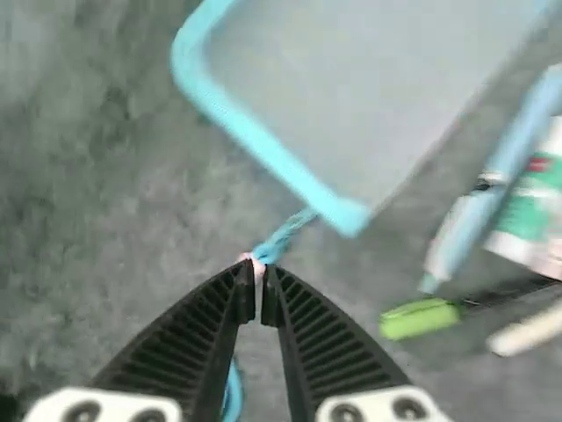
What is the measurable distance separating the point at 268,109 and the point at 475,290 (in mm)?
156

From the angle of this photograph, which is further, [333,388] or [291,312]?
[291,312]

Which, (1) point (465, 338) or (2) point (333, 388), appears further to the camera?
(1) point (465, 338)

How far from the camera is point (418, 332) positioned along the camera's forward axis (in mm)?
229

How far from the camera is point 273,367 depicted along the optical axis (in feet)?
0.740

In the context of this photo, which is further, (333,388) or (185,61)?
(185,61)

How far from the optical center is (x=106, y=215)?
0.205 m

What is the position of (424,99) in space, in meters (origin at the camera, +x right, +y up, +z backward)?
(0.072, 0.060, -0.213)

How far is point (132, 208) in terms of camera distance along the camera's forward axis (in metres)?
0.206

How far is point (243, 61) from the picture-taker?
0.202m

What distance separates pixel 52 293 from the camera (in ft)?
0.684

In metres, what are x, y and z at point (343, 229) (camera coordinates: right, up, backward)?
(0.030, -0.010, -0.217)

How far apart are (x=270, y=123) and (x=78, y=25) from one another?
0.341ft

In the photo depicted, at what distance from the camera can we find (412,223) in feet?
0.723

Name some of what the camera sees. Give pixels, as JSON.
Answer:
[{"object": "blue zipper cord", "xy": [285, 233]}]

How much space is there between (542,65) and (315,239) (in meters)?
0.156

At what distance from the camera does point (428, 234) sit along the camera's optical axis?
222 millimetres
